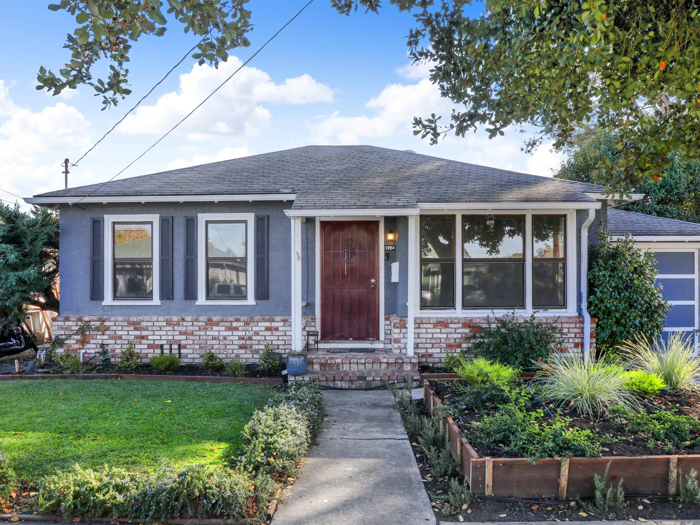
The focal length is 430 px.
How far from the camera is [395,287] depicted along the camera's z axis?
7.67 metres

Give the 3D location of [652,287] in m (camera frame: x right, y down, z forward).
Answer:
(5.14, 0.42, 7.25)

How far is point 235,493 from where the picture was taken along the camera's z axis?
2972 mm

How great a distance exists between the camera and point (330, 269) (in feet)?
25.7

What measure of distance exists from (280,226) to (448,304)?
3.33 metres

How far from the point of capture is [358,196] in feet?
23.6

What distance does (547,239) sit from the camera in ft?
24.6

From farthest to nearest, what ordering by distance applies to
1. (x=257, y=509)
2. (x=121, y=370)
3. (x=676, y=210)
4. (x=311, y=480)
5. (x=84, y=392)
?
(x=676, y=210), (x=121, y=370), (x=84, y=392), (x=311, y=480), (x=257, y=509)

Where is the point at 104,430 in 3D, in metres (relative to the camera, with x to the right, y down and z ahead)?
(-2.62, 1.79, 4.58)

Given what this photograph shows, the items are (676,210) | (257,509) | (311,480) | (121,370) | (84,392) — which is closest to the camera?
(257,509)

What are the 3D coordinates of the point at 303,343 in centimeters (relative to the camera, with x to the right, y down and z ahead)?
(-82, 142, 751)

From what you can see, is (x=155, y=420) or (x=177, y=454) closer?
(x=177, y=454)

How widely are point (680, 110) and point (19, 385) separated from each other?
31.6 ft

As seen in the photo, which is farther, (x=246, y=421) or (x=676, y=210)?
(x=676, y=210)

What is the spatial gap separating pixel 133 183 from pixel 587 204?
8.08 metres

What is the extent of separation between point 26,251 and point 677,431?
10283mm

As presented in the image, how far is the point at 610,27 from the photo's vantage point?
12.8 feet

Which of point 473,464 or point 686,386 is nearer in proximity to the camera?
point 473,464

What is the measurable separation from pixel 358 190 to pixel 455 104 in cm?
243

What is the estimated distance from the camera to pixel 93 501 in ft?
9.85

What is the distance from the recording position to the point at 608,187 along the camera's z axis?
5376mm

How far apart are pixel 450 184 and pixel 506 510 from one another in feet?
19.1

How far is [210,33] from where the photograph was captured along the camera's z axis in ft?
13.1
